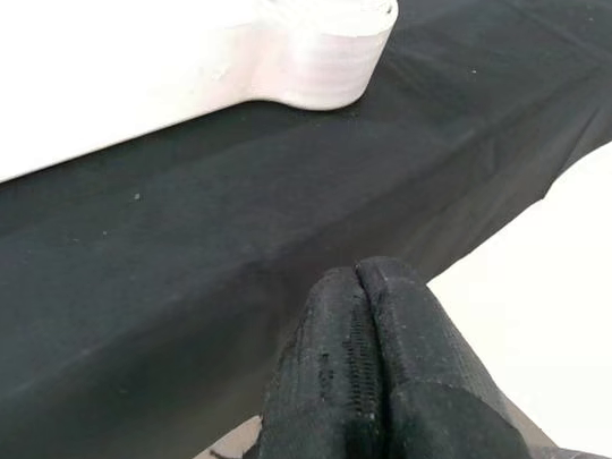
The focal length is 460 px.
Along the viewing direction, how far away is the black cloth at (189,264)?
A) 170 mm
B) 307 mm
A
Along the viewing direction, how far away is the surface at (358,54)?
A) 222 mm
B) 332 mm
A
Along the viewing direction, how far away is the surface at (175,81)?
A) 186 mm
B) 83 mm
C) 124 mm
A
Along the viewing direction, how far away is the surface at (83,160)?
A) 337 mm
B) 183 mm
B
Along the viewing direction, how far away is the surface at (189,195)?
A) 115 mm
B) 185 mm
B
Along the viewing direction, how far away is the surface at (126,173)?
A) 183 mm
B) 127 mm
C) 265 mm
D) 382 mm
A
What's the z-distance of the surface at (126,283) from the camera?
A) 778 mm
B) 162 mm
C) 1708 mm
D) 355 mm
B
